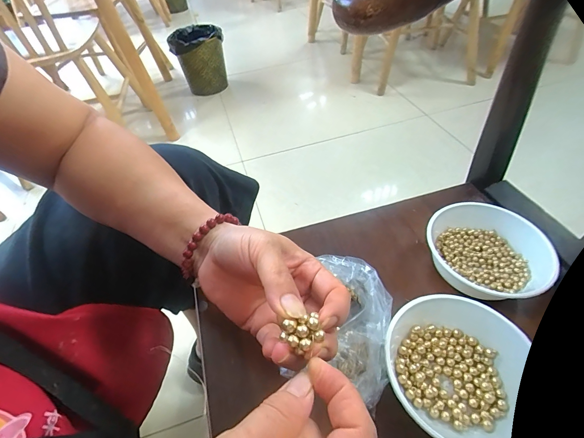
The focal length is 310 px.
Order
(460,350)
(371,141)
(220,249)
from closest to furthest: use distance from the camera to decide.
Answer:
1. (220,249)
2. (460,350)
3. (371,141)

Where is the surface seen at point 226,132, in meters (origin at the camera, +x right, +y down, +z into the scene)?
(-0.323, -0.427, 1.528)

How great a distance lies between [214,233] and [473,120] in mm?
1432

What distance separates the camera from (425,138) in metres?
1.239

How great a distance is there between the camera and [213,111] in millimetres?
1716

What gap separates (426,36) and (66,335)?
2.167 metres

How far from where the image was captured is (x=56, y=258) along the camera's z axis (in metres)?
0.336

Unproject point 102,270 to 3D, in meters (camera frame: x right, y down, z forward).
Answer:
(-0.220, 0.060, 0.357)

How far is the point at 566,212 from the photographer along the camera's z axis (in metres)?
0.487

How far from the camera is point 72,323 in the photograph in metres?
0.321

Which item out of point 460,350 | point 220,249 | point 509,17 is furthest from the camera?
point 509,17

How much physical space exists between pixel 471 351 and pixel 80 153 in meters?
0.399

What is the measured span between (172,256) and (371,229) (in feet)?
0.769

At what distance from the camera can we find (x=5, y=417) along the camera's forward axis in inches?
10.50

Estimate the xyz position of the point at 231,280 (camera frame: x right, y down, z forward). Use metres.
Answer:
(-0.047, 0.047, 0.239)

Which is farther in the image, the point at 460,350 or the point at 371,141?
the point at 371,141

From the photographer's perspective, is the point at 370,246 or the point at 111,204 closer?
the point at 111,204

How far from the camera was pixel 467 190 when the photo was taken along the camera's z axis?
427mm

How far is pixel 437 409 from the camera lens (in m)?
0.245

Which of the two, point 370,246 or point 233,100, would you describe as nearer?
point 370,246

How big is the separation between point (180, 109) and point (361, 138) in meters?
1.171

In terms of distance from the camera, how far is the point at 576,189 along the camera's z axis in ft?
1.512

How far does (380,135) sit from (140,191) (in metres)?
1.209
